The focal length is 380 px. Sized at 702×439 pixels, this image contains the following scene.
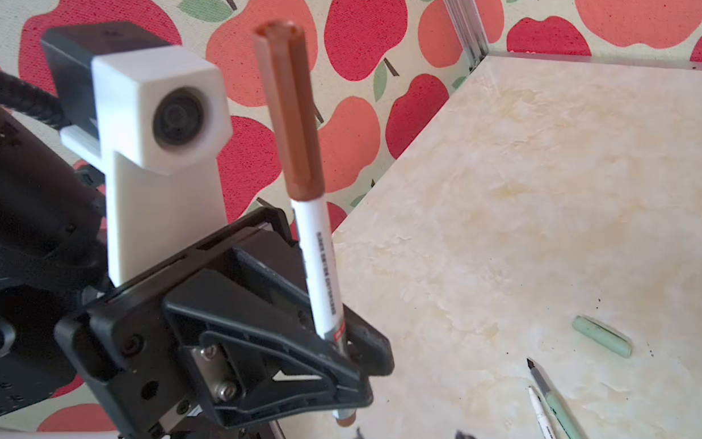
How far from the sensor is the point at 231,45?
61.2 cm

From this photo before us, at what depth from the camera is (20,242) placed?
191mm

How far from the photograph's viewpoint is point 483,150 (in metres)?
0.610

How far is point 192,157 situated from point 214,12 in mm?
528

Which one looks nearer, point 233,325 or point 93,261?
point 233,325

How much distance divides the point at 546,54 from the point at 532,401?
596 millimetres

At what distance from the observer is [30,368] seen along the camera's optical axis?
0.225 meters

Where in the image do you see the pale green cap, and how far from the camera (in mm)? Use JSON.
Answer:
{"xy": [602, 335], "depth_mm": 338}

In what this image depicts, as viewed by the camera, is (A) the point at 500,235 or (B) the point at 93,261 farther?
(A) the point at 500,235

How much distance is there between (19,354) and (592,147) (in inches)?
23.08

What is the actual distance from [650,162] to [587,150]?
0.274 feet

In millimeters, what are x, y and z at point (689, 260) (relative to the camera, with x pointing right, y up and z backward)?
(344, -39, -335)

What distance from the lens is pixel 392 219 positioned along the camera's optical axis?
644mm

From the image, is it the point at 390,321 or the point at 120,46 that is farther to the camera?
the point at 390,321

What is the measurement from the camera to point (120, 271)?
0.164 meters

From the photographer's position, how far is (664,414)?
0.283 m

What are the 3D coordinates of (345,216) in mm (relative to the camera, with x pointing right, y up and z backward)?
(-4, 5, -799)

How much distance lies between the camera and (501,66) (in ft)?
2.347
